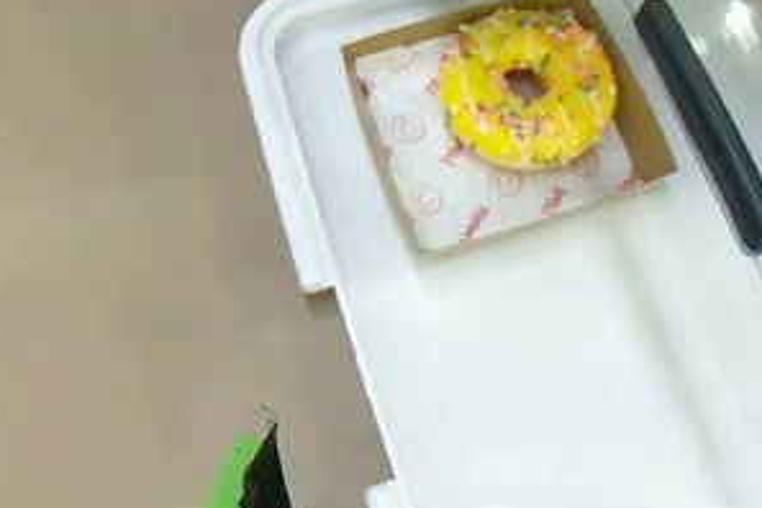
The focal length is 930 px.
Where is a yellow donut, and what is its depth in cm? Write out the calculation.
Pixel: (529, 88)
Edge pixels: (442, 89), (614, 89)
Apparent size = 614 − 442 = 172 px
True size ≈ 9.1 cm
Depth = focal length × true size / apparent size = 930 × 9.1 / 172 = 49.2 cm
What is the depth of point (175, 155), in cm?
48.8
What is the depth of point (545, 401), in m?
0.44
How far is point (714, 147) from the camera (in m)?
0.29
